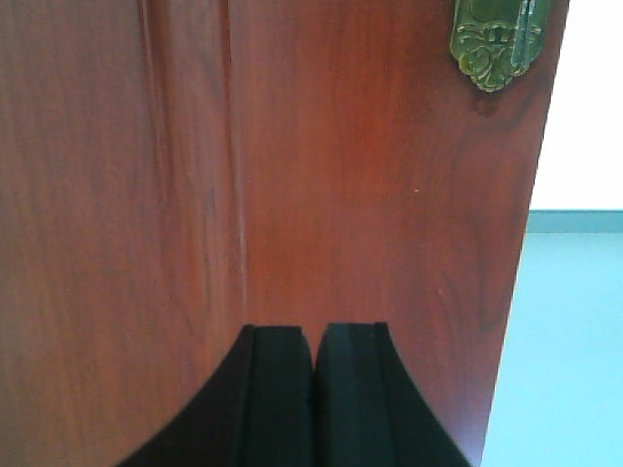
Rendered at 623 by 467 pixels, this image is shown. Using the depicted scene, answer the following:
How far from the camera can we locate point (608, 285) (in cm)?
235.2

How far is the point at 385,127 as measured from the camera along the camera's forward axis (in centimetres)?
43.3

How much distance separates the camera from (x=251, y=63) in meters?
0.401

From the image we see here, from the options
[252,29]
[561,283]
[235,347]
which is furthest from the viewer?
[561,283]

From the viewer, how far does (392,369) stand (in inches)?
3.65

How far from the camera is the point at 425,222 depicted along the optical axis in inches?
18.99

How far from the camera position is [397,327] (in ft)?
1.724

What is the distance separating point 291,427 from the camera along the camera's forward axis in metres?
0.079

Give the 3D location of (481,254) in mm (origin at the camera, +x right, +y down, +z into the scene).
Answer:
(149, 18, 496)

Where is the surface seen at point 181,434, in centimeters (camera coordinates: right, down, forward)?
(-1.7, 2.6, 7.5)

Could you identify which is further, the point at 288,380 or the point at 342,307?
the point at 342,307

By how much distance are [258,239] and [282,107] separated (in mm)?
126

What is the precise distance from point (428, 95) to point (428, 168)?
62 millimetres

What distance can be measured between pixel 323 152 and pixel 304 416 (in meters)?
0.391

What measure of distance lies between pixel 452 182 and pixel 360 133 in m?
0.088

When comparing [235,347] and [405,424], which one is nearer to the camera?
[405,424]

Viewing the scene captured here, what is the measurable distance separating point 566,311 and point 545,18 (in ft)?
6.598

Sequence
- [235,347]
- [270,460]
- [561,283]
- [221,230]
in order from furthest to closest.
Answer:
[561,283] → [221,230] → [235,347] → [270,460]

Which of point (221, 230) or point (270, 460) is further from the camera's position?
point (221, 230)

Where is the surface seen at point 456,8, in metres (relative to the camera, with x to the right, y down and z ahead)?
(0.102, -0.158, 0.395)

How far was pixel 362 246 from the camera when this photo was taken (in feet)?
1.648

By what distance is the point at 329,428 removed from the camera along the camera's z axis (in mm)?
78

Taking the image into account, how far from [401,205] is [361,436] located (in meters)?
0.411
